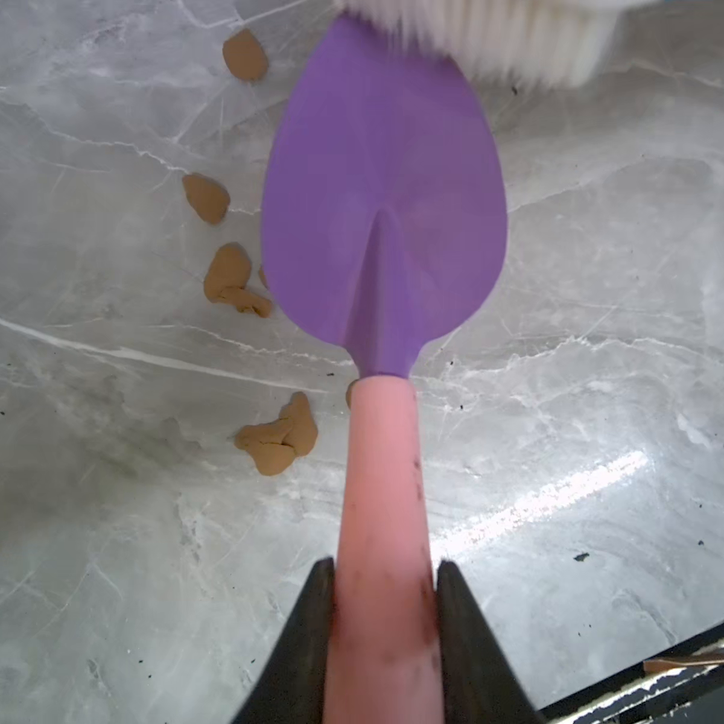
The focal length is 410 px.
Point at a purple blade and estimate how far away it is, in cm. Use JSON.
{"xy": [382, 224], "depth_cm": 11.4}
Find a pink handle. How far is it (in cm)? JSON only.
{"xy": [382, 672], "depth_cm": 6.6}
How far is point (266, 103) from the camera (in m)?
0.237
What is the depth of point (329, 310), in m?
0.115
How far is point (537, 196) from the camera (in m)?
0.234
